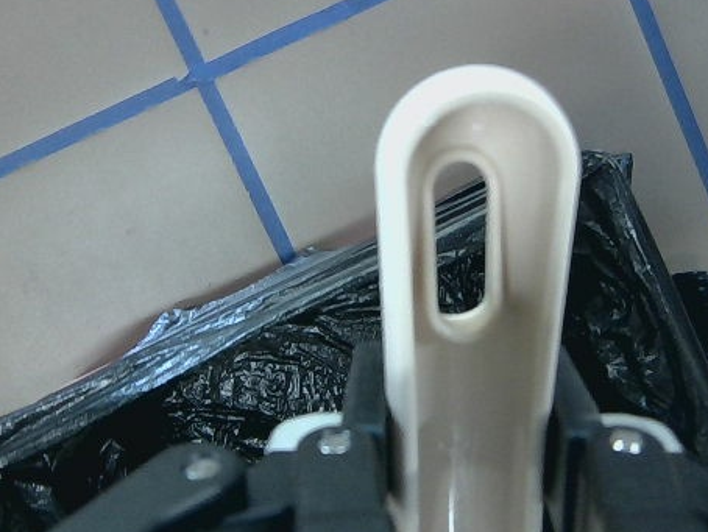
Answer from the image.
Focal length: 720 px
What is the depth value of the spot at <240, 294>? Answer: 38.6 centimetres
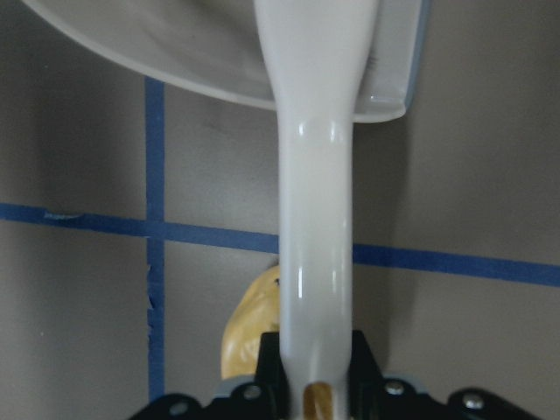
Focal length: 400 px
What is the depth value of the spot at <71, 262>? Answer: 22.6 centimetres
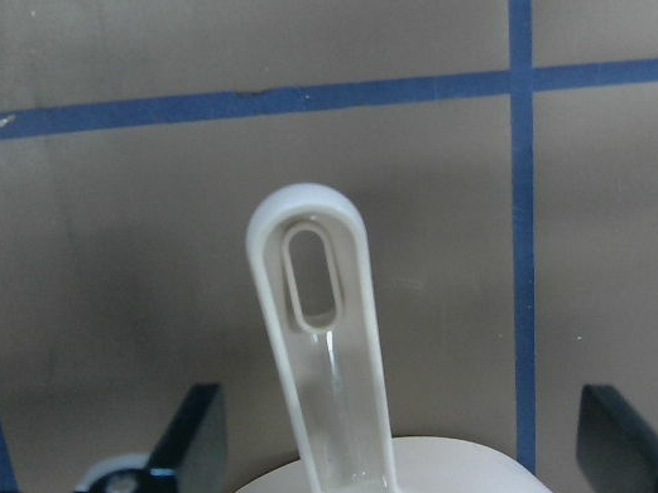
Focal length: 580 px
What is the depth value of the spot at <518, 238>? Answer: 25.2 centimetres
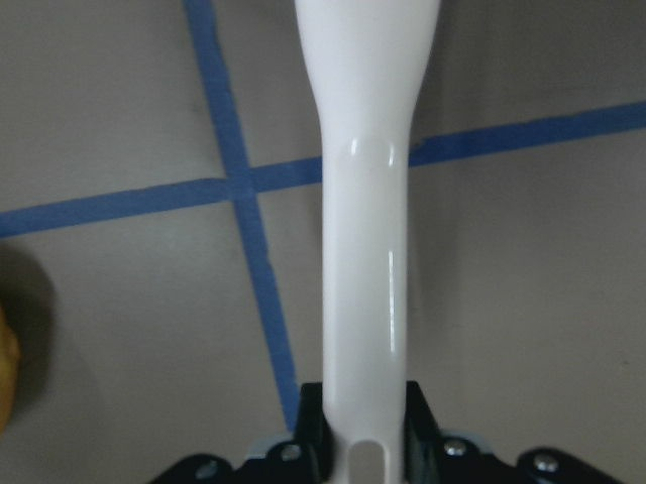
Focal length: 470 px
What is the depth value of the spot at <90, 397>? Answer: 21.2 centimetres
